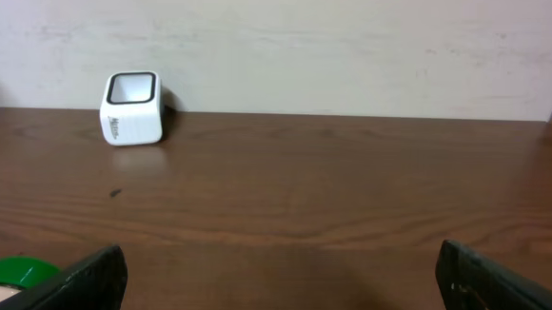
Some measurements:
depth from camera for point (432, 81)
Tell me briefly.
Around 0.576 meters.
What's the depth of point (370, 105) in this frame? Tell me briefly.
Approximately 0.603 meters.
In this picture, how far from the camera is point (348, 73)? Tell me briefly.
Looks like 0.573 meters.
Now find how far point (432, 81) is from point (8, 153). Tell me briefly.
Roughly 0.721 meters in a straight line.
